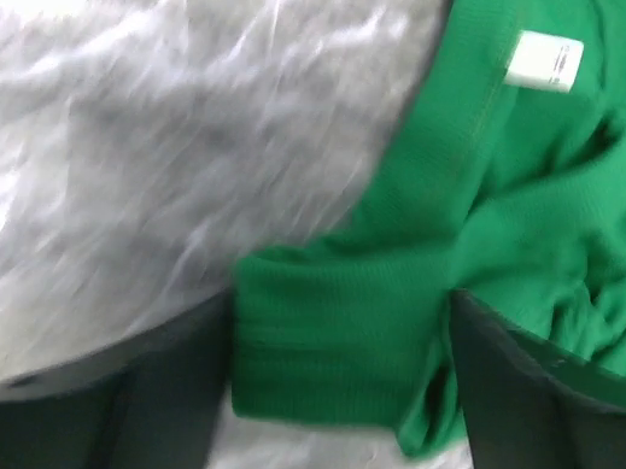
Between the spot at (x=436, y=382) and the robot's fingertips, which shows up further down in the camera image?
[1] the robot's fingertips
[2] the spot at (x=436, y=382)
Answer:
2
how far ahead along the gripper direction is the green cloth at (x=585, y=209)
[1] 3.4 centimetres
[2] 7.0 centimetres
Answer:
1
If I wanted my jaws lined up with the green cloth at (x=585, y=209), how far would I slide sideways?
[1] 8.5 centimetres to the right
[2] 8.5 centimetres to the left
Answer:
1
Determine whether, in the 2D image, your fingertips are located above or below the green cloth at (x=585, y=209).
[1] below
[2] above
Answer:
1
